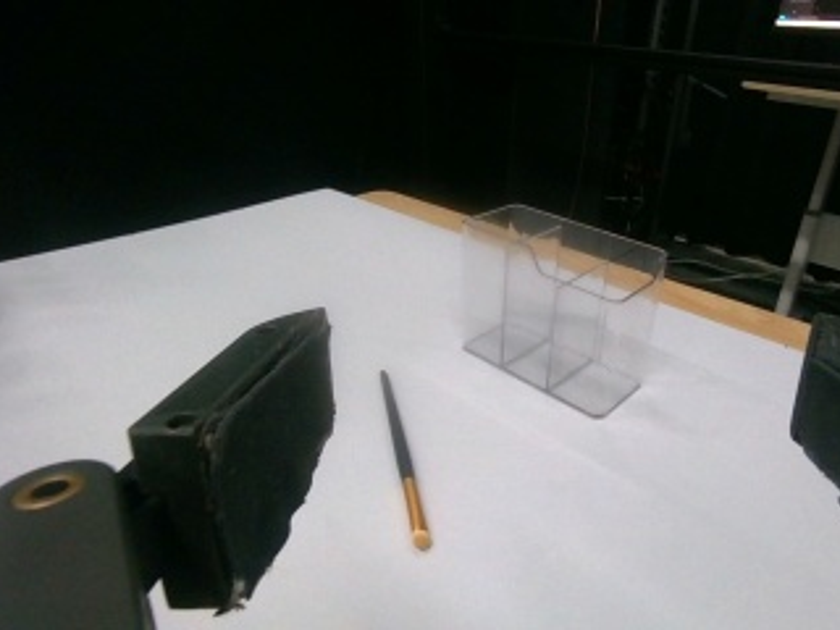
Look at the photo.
the organizer physical width = 13.2 centimetres
the pen z distance from camera = 27.7 centimetres
viewer distance to the organizer = 37.8 centimetres
